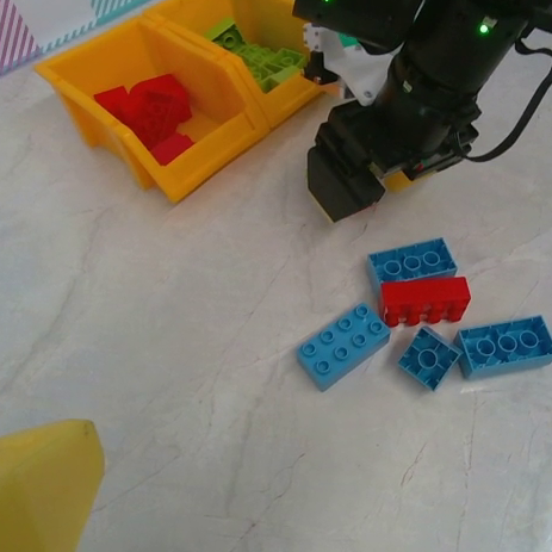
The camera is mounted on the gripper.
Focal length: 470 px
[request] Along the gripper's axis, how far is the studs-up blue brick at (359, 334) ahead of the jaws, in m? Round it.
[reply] 0.21
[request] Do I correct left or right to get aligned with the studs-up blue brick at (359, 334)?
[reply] right
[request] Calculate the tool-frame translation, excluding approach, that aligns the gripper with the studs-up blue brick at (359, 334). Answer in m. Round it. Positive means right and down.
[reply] [0.02, 0.12]
